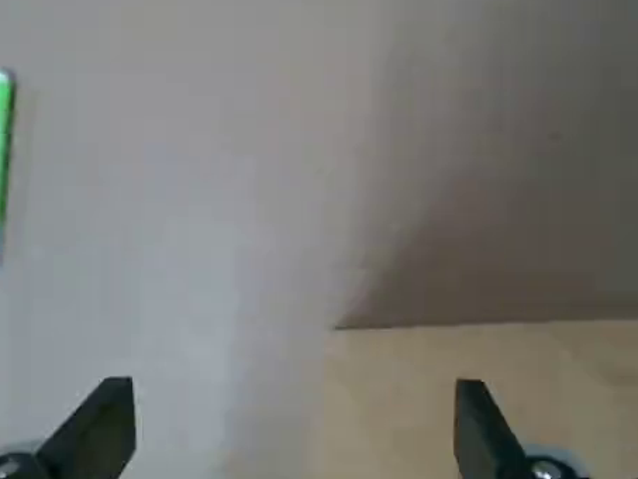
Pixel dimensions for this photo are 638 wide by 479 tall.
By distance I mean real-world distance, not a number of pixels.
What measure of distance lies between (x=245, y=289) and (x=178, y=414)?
0.301ft

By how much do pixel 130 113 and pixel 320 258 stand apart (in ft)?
0.48

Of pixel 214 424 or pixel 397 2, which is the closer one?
pixel 397 2

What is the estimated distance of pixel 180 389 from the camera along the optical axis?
350 millimetres

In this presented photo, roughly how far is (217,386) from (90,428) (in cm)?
23.5

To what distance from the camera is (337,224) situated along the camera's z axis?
0.33m

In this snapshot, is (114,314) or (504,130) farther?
(114,314)

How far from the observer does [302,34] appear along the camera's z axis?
32.1cm

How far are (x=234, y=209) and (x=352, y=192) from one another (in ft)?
0.24

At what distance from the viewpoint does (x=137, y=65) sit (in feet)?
1.08

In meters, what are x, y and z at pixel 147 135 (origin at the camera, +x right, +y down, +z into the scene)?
(-0.106, -0.064, 0.335)

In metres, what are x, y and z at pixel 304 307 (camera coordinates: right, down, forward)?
(-0.009, 0.042, 0.339)

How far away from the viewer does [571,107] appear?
315 mm

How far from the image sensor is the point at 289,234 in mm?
335

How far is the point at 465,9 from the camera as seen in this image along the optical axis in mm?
313

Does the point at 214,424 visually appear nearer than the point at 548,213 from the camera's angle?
No

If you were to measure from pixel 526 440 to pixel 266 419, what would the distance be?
188 mm

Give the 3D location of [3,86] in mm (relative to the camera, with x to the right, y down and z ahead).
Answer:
(-197, -96, 337)

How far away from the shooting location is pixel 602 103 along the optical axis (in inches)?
12.36

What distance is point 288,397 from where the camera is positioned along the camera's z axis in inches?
13.59

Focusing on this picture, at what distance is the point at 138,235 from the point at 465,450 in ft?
0.86
